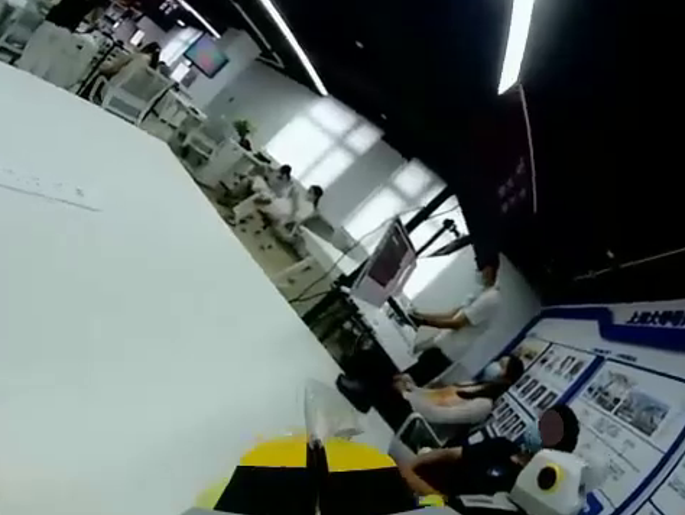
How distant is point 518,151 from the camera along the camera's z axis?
2.555 ft

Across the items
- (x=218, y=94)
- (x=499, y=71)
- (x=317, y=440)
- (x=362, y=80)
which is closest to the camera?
(x=317, y=440)

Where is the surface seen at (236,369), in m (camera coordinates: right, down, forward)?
(-0.138, 0.145, 0.364)

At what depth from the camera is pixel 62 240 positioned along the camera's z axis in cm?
24.5

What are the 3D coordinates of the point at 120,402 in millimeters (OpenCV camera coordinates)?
(-185, 117, 185)

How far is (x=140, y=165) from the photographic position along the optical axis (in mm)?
607

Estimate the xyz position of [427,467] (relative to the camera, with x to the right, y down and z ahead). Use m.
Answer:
(0.365, 0.829, 0.991)

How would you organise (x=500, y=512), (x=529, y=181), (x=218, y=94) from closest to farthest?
(x=500, y=512), (x=529, y=181), (x=218, y=94)

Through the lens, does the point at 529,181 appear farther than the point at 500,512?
Yes

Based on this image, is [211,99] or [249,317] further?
[211,99]

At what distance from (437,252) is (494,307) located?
2.771 feet

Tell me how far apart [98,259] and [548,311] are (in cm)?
472.2

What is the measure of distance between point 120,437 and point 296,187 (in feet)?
13.552

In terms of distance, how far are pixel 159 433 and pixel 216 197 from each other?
4.171 m

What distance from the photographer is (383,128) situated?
508.3 centimetres

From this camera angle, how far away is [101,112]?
0.638 meters

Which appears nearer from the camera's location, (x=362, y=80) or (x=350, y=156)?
(x=362, y=80)

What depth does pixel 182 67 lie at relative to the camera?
8.830 feet

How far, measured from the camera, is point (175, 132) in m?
3.364

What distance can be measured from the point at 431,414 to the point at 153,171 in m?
1.714

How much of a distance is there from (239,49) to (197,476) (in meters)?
6.988

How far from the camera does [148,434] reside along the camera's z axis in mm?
184

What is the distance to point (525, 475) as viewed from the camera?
0.197 m
